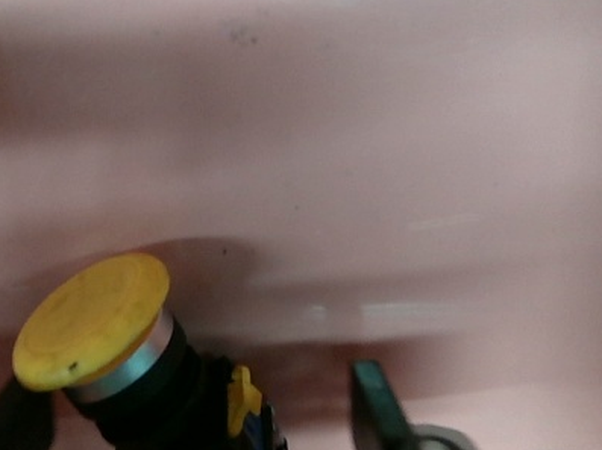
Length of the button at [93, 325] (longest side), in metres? Roughly 0.04 metres.
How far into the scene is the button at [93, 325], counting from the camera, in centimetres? Roughly 13 centimetres from the viewpoint.
